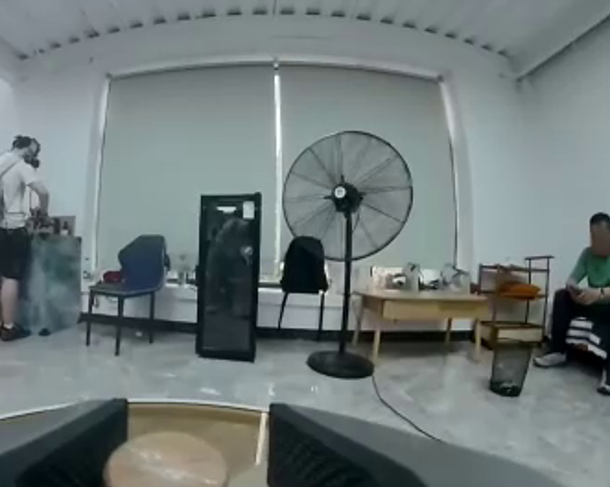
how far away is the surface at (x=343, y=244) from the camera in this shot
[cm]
I'd estimate 180.4 cm.
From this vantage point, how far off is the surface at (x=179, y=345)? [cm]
Its depth is about 176.6 cm.
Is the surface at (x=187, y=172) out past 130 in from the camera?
no
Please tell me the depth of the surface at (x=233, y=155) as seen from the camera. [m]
Roughly 2.509 m from the viewpoint.
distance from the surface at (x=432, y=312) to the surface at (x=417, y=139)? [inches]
Just about 69.9 in.
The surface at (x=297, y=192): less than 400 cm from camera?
yes
